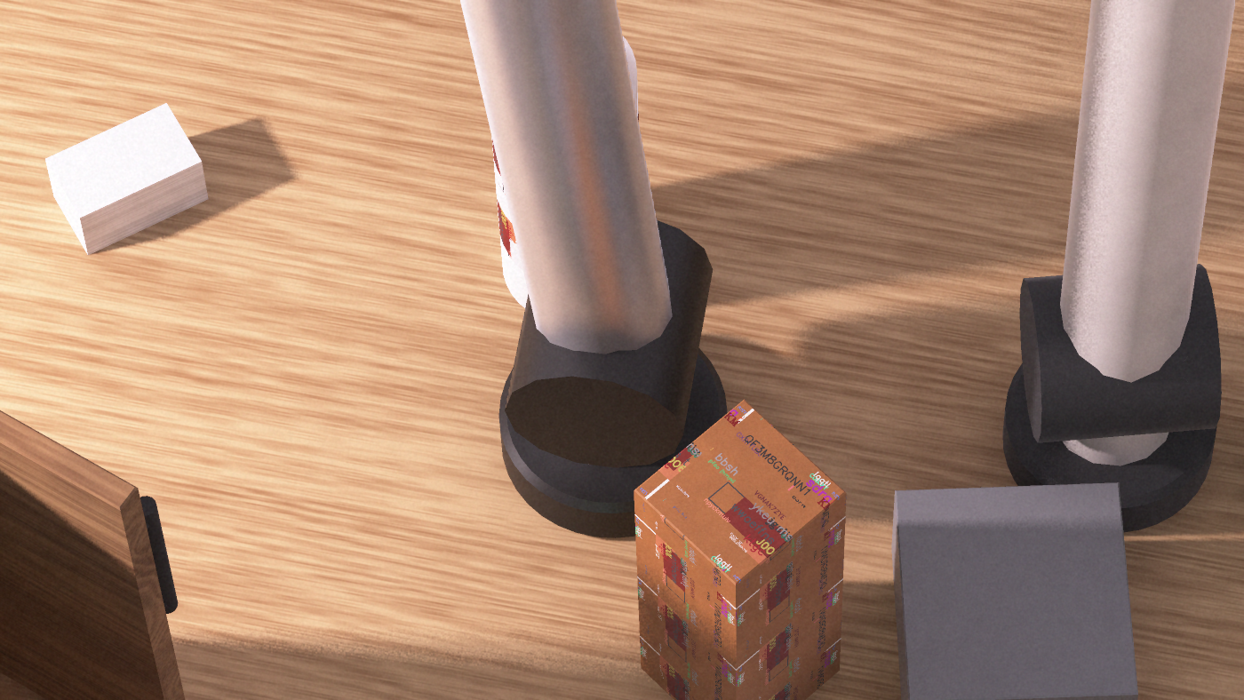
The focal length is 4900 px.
How much farther from the viewer is the point at [649, 137] than the box at [740, 567]? Use a full sentence.
Answer:
The depth gap between the box at [740, 567] and the farther point at [649, 137] is 0.35 meters.
Depth of the block at [127, 178] from the viewer? Use a full sentence.
Answer:
From where the picture was taken, the block at [127, 178] is about 2.63 meters away.
Depth estimate for the point at [429, 246], please. Use a full sentence.
Answer:
From the viewpoint of this photo, the point at [429, 246] is 2.65 meters away.
distance from camera to the point at [1225, 472]? Use a full sentence.
Answer:
In camera coordinates, the point at [1225, 472] has a depth of 2.57 meters.
What's the camera depth reading for the point at [66, 464]? Use a full sentence.
Answer:
The range from the camera to the point at [66, 464] is 2.25 meters.
From this vantage point, how far off is the point at [756, 528]? Use a full sentence.
Answer:
The point at [756, 528] sits 2.34 meters from the camera.
How far does the point at [1083, 409] lie from the point of view of this shot? Use a full sentence.
Answer:
From the viewpoint of this photo, the point at [1083, 409] is 2.46 meters away.
For the log: distance between the point at [66, 464] and the block at [127, 178]? Use a full sentence.
Answer:
The block at [127, 178] lies at a distance from the point at [66, 464] of about 0.40 meters.
